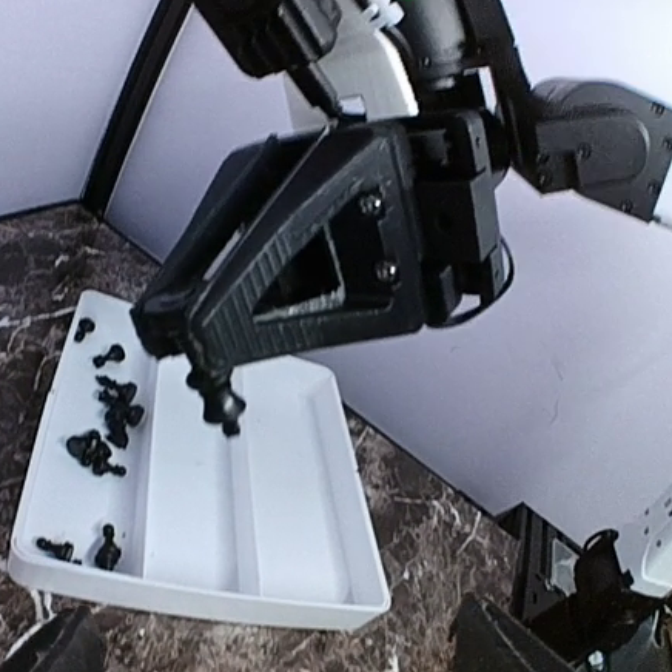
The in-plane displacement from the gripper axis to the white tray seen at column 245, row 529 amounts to 1.9 centimetres to the left and 18.8 centimetres down.
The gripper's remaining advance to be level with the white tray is 23.5 centimetres.
